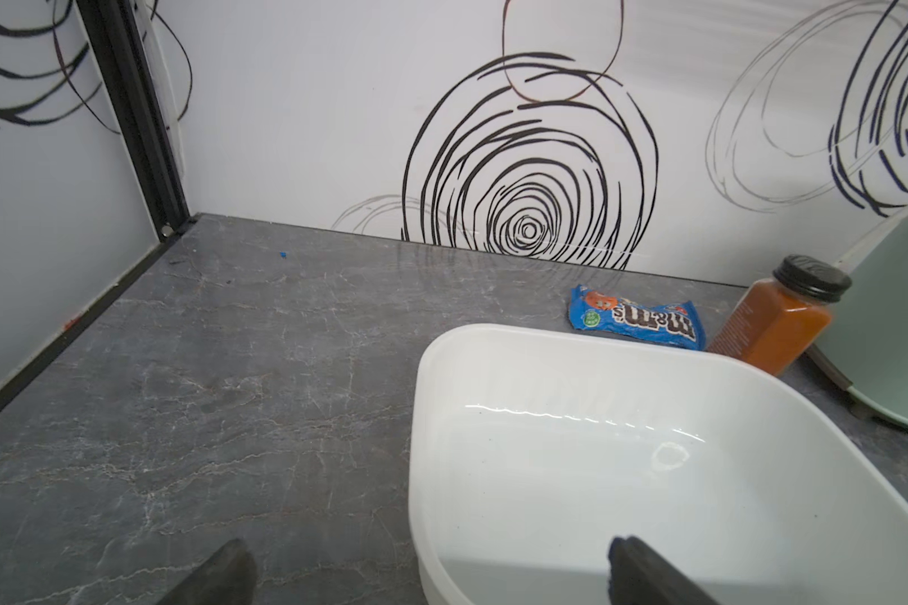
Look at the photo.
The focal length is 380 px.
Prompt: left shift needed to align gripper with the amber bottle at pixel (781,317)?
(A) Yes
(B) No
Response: B

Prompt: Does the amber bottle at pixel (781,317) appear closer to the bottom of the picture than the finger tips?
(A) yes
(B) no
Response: B

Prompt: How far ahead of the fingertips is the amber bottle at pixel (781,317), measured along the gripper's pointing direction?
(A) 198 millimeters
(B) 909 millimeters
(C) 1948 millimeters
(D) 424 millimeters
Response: A

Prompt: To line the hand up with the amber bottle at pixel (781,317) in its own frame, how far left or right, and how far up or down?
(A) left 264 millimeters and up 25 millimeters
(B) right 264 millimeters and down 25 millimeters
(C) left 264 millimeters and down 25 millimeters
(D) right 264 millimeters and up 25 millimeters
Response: B

